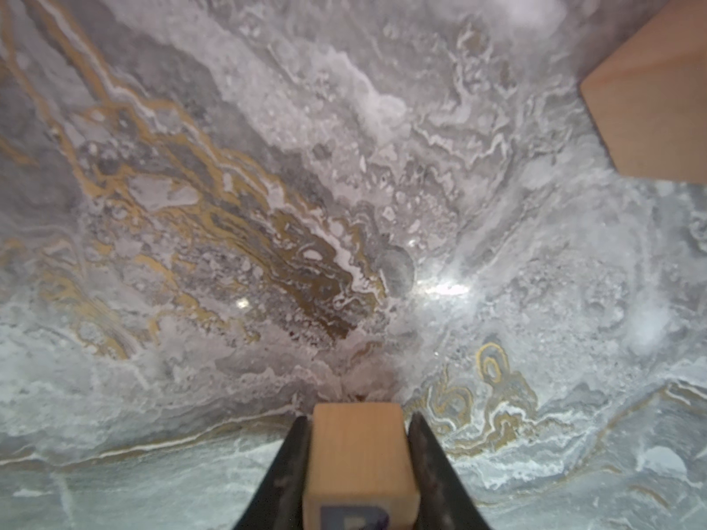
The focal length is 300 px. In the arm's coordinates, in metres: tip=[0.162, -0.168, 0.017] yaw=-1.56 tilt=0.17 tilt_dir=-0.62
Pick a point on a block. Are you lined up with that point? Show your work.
Block: at (683, 107)
Where the gripper would land: (360, 428)
Gap right in the image ≈ 0.064 m
Gap up in the image ≈ 0.086 m
Image right, in the arm's axes = (cos(yaw), sin(yaw)) = (cos(-1.56), sin(-1.56)) = (0.011, -1.000)
Image up, in the arm's axes = (-sin(yaw), cos(yaw)) = (1.000, 0.011)
Move = gap right · image right + gap up · image up = 0.064 · (0.011, -1.000) + 0.086 · (1.000, 0.011) = (0.087, -0.063) m
Goal = tip + move = (0.162, -0.168) + (0.087, -0.063) = (0.249, -0.231) m
Length of the move = √(0.087² + (-0.063)²) = 0.107 m
Lined up (within 0.02 m)? 0.107 ≥ 0.02, so no
